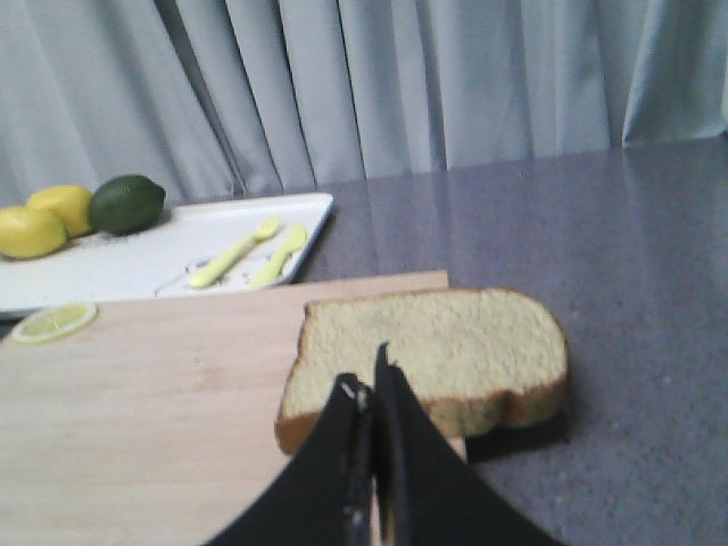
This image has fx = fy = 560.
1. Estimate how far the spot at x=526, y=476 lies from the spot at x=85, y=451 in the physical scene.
about 0.210 metres
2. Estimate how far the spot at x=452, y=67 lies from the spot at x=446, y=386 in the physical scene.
about 0.548 metres
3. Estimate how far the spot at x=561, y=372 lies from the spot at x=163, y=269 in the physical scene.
about 0.413 metres
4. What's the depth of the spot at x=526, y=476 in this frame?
about 0.245 metres
